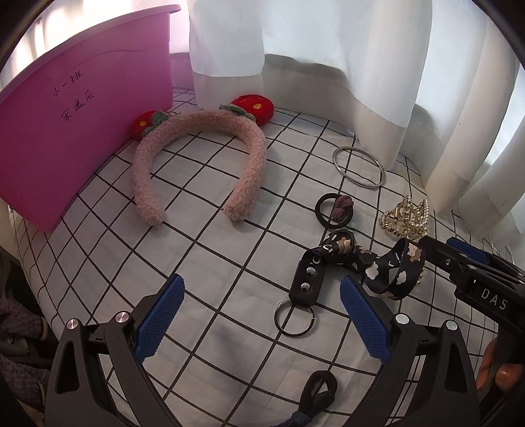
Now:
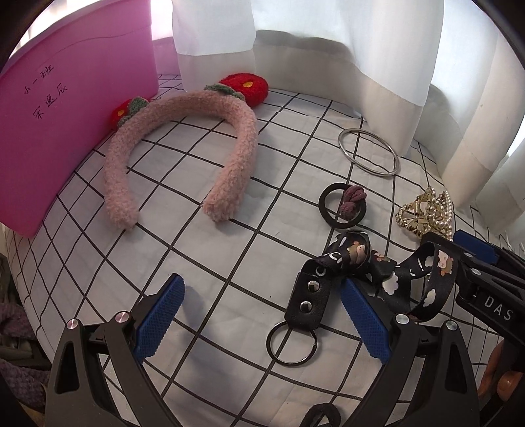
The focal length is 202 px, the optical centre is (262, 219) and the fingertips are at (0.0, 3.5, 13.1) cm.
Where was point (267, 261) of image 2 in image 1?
[275, 252]
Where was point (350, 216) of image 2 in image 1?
[340, 219]
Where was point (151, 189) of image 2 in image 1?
[174, 193]
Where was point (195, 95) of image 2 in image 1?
[211, 114]
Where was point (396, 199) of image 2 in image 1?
[380, 206]
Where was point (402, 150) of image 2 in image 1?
[388, 165]
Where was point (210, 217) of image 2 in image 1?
[229, 217]
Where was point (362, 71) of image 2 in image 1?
[355, 95]
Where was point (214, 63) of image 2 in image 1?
[227, 85]
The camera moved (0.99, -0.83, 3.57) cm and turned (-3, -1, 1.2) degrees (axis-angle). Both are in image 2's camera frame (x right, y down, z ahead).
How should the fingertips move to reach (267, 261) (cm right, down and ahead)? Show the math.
In image 1: (275, 252)
Lens distortion: small
Without the rotation = (275, 252) rotated by (3, 1, -1.2) degrees = (279, 241)
Shift in y = 241 − 261 = -20 px
Pixels from centre = 241 − 219 = 22 px
Depth = (focal length × move down − pixels from centre × move ahead) ÷ shift = (202 × (-0.83) − 22 × 3.57) ÷ (-20) = (-167.66 − 78.54) ÷ (-20) = -246.2 ÷ (-20) = 12.3 cm
Right of the camera = (x − centre x) × depth ÷ focal length = (267 − 262) × 12.3 ÷ 202 = 0.3 cm
Down from the camera = (y − centre y) × depth ÷ focal length = (261 − 219) × 12.3 ÷ 202 = 2.6 cm
Offset = (right, down, depth) − fingertips = (0.3, 2.6, 12.3) − (0.0, 3.5, 13.1) = (0.3, -0.9, -0.8) cm
Would the fingertips close on that exact spot? maybe
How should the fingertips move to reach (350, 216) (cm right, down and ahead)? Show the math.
In image 1: (340, 219)
Lens distortion: small
Without the rotation = (340, 219) rotated by (3, 1, -1.2) degrees = (344, 207)
Shift in y = 207 − 216 = -9 px, too small to triangulate
Depth by eye ≈ 13.1 cm
Right of the camera ≈ 6.1 cm
Down from the camera ≈ -0.2 cm
Offset = (right, down, depth) − fingertips = (6.1, -0.2, 13.1) − (0.0, 3.5, 13.1) = (6.1, -3.7, 0.0) cm
Would the fingertips close on that exact spot? no
